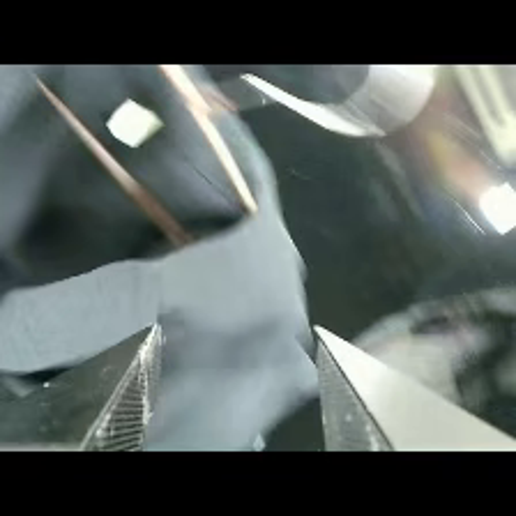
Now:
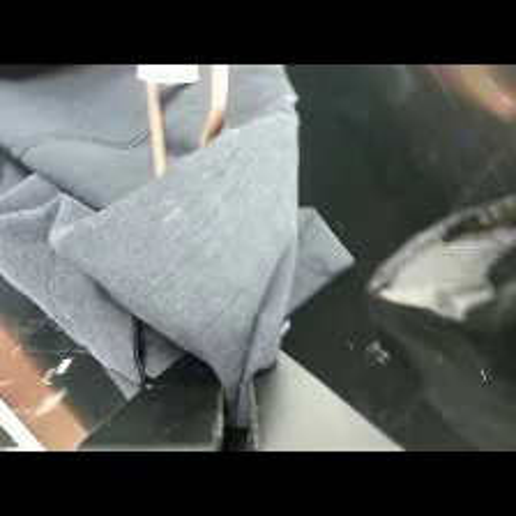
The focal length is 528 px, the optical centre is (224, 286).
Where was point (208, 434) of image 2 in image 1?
on the gripper
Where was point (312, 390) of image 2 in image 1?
on the gripper
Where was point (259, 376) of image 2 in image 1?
on the gripper
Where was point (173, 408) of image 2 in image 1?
on the gripper
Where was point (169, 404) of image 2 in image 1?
on the gripper
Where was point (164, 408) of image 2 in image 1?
on the gripper
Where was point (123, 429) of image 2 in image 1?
on the gripper
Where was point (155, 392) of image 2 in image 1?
on the gripper
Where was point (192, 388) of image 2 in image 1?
on the gripper
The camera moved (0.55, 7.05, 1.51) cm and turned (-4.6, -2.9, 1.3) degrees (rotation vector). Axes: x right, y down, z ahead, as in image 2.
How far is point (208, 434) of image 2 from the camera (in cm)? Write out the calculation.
Same point in image 1: it moves with the camera, so can't triangulate
Depth by eye ~ 9.8 cm
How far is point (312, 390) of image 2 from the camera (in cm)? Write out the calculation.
Same point in image 1: it moves with the camera, so can't triangulate
Depth by eye ~ 12.3 cm
